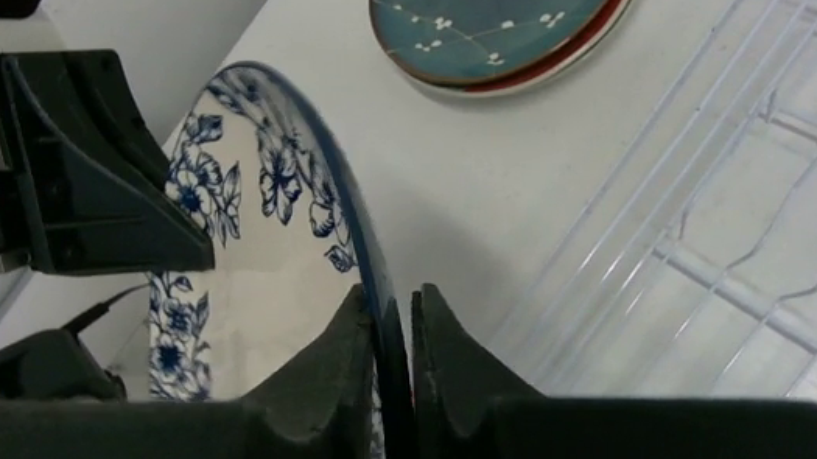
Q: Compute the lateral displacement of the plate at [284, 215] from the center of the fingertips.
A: left: 3.8 cm
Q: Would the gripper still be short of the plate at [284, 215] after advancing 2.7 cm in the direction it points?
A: yes
